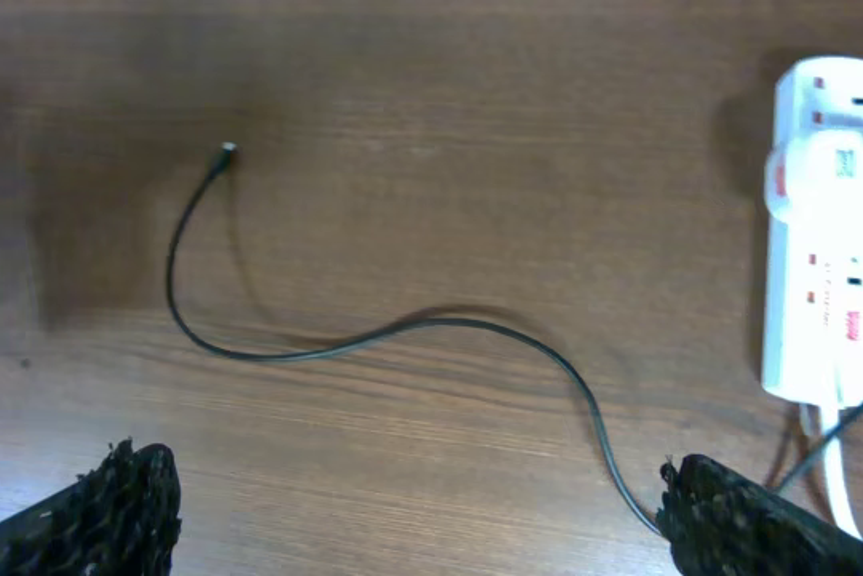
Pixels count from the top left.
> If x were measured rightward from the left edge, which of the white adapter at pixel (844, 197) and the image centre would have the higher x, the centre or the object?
the object
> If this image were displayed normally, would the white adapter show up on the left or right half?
right
